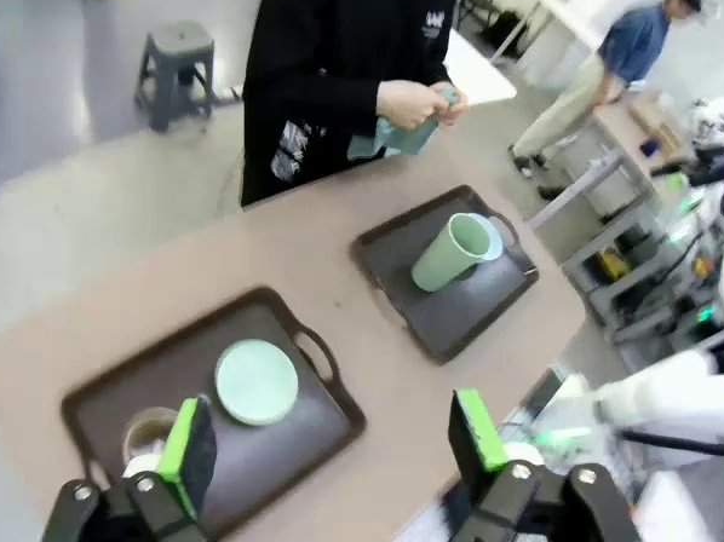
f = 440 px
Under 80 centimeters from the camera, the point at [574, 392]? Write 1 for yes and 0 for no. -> 0
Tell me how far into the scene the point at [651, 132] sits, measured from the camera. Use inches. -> Roughly 84.0 inches.
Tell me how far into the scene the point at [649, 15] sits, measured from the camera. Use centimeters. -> The point at [649, 15] sits about 165.7 centimeters away.
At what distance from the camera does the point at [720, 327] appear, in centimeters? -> About 220.4 centimeters.
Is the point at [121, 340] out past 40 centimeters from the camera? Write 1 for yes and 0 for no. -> 1
